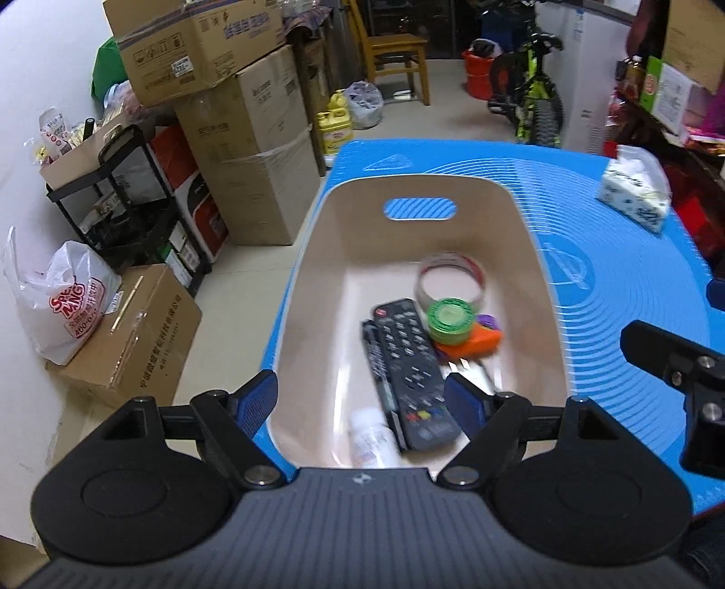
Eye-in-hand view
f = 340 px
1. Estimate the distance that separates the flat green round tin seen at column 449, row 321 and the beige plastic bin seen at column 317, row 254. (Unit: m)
It's about 0.143 m.
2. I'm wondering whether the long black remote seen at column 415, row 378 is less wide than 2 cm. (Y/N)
N
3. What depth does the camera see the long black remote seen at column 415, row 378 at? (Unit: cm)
Maybe 30.6 cm.
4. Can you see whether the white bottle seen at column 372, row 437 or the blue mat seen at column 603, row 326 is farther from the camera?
The blue mat is deeper.
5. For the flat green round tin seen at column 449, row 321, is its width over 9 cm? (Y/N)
N
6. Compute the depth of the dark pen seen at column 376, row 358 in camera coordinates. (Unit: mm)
337 mm from the camera.
